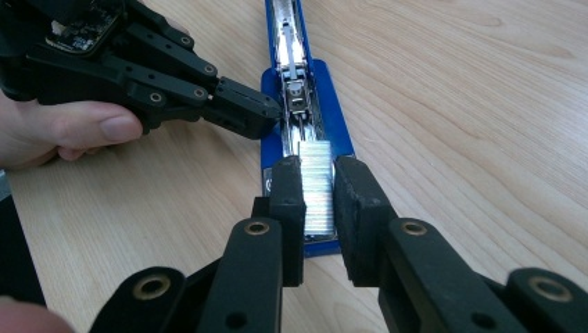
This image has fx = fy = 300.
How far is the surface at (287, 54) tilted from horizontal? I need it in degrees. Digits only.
3
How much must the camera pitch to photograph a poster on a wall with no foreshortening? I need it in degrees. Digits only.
62
